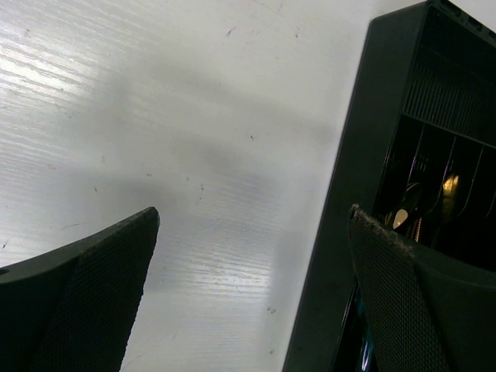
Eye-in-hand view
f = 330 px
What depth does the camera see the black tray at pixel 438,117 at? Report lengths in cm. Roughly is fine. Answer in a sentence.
Relative to the camera, the black tray sits at a depth of 30 cm.
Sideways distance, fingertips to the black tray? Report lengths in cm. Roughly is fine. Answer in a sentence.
The left/right displacement of the black tray relative to the tool tip is 17 cm right.
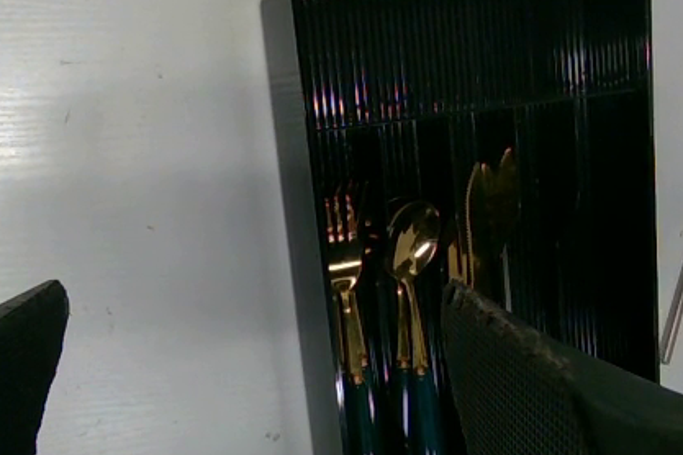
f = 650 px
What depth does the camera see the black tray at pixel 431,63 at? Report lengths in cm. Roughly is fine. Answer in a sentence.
Relative to the camera, the black tray at pixel 431,63 sits at a depth of 37 cm.
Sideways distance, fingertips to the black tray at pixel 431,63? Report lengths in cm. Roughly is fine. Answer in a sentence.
The left/right displacement of the black tray at pixel 431,63 relative to the tool tip is 9 cm right.
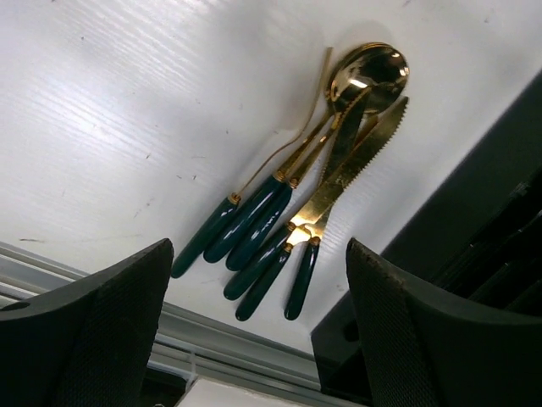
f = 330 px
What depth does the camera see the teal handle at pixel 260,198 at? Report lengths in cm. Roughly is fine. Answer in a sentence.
Relative to the camera, the teal handle at pixel 260,198 sits at a depth of 23 cm.
